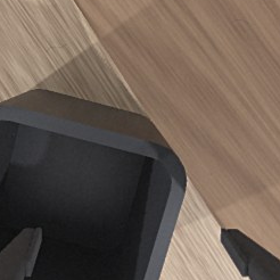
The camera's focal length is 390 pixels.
(1) Estimate how far the bin @ (73, 204) lies from the spot at (180, 50) in the physical scene.
Solution: 11.3 cm.
(2) For the log: distance between the spot at (196, 51) and the spot at (219, 103)?
Solution: 3.4 cm.
(3) Depth of the bin @ (73, 204) from the viewer?
Solution: 24.2 cm.
(4) I'd like the distance from the camera to the spot at (8, 38).
Solution: 22.2 cm.
(5) How much distance separates the camera from the spot at (191, 120)?
Solution: 24.2 cm.
